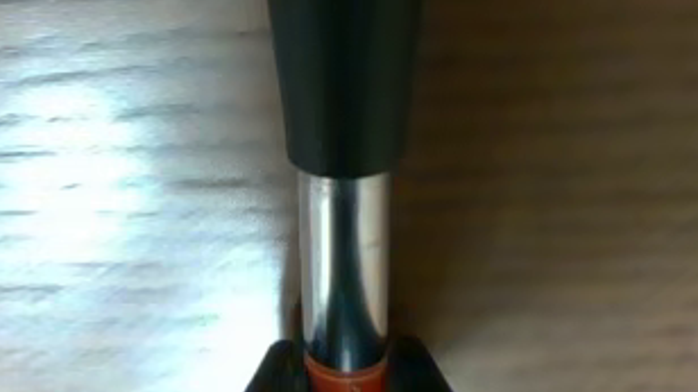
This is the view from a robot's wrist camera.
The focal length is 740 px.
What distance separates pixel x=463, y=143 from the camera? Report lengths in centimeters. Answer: 8.5 cm
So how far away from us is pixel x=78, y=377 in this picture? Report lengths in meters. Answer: 0.105 m
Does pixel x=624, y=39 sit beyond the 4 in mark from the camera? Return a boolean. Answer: False
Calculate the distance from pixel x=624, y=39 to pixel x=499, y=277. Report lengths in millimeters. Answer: 33 mm
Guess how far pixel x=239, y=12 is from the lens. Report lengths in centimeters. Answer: 7.9 cm
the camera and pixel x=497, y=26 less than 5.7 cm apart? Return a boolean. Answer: False
